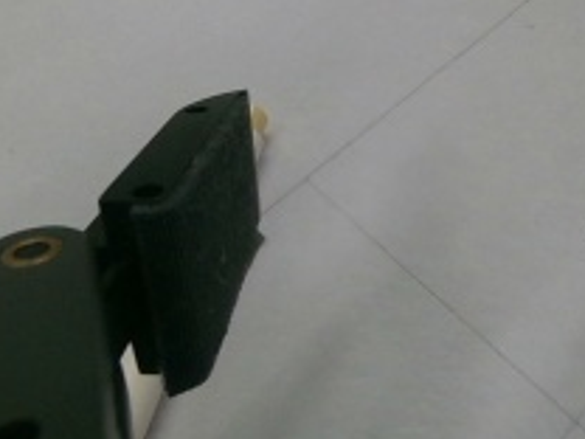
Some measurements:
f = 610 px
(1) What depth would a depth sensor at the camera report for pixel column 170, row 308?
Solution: That's 8.6 cm.
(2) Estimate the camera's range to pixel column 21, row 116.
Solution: Maybe 18.6 cm.
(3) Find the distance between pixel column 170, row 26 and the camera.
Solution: Roughly 20.1 cm.
